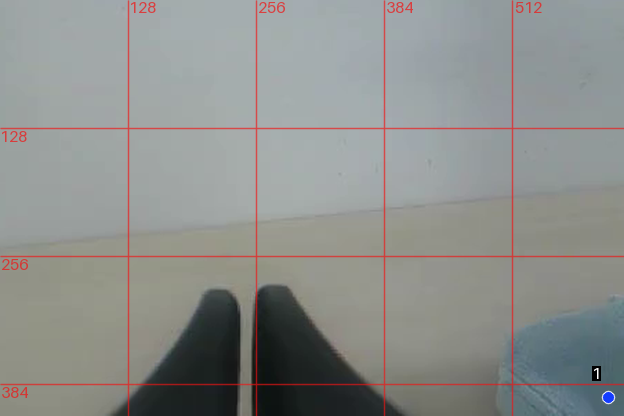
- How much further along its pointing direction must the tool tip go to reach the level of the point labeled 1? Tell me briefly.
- Close to 22.3 centimeters.
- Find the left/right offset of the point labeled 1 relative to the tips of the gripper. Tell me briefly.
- I'd say 20.5 centimeters to the right.
